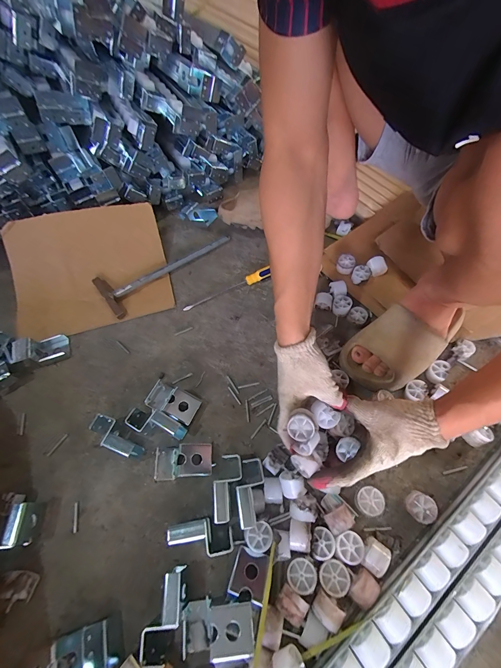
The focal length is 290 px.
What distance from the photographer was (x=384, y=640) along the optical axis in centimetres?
31.3

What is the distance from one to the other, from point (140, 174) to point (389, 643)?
852mm

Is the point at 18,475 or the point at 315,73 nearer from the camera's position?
the point at 315,73

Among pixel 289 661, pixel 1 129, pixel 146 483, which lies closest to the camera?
pixel 289 661

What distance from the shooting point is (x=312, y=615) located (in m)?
0.339

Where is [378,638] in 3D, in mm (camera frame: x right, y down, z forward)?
(138, 328, 313)

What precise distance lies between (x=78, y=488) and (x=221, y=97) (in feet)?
2.664

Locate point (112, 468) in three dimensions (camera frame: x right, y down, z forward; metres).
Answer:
(-0.211, 0.205, 0.443)

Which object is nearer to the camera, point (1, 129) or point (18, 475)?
point (18, 475)

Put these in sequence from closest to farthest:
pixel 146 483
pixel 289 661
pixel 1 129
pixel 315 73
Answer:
pixel 315 73 → pixel 289 661 → pixel 146 483 → pixel 1 129

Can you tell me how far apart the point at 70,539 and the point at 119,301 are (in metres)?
0.393

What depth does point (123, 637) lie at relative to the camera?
35.0 centimetres

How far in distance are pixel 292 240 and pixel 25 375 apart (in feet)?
1.704

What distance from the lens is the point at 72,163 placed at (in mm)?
625

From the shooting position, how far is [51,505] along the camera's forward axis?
0.420 metres

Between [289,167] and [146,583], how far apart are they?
54.1 cm

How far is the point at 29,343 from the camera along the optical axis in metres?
0.521

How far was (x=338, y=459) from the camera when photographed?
413mm

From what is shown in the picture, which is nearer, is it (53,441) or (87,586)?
(87,586)

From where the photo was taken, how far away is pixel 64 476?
43.9 cm

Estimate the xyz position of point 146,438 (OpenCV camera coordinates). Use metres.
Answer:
(-0.166, 0.168, 0.465)

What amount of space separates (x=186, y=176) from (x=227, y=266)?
0.777 ft

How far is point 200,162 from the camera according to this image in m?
0.690
